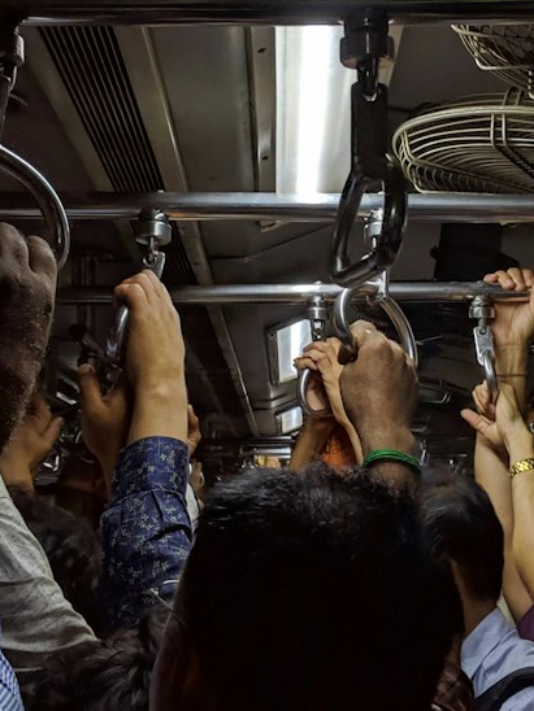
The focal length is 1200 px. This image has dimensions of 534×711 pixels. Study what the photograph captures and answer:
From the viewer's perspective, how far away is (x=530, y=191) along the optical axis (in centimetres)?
245

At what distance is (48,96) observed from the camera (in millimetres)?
2210

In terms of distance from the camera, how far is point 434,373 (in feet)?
14.8

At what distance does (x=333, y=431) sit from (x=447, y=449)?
2796 millimetres

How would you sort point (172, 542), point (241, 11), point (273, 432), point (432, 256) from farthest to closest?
point (273, 432) > point (432, 256) > point (172, 542) > point (241, 11)

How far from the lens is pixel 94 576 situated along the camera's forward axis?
2.49 metres

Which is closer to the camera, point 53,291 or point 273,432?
point 53,291

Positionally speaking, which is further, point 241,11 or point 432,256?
point 432,256

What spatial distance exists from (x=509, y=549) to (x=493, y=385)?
44 cm

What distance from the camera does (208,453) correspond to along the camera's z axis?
555 centimetres

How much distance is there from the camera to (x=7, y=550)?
68.0 inches

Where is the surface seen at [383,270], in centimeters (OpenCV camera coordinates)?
(13, -10, 135)

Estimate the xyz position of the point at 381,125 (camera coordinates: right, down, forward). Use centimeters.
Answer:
(11, -22, 111)

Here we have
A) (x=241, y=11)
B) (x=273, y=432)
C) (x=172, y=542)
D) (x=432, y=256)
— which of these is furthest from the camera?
(x=273, y=432)

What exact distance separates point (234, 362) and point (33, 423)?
2.04 metres

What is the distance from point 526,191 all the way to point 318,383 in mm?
626

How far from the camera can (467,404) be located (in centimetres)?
463

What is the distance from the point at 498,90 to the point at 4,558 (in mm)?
1651

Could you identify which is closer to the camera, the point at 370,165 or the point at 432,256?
the point at 370,165

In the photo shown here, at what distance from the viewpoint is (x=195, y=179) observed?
2617 mm

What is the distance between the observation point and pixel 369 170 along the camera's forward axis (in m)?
1.10

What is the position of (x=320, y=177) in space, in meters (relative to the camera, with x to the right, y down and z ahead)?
(0.12, -0.39, 2.58)

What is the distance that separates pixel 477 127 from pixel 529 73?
430mm
